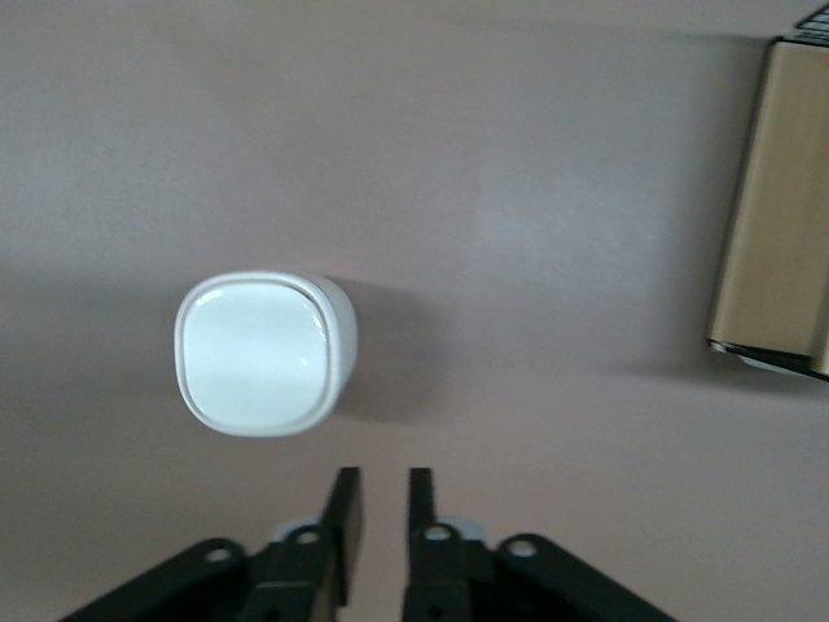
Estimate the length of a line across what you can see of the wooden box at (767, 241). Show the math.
Real size: about 30.3 cm
Edge pixels: (767, 52), (767, 367)
Size in the image = 367 - 52 = 315 px
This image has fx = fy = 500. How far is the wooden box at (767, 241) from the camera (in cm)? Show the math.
Distance from the camera = focal length * real size / size in the image = 500 * 30.3 / 315 = 48.1 cm
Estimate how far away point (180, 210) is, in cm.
50.8
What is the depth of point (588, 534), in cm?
53.6
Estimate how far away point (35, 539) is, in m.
0.557
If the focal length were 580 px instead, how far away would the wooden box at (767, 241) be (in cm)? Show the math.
Distance from the camera = focal length * real size / size in the image = 580 * 30.3 / 315 = 55.8 cm
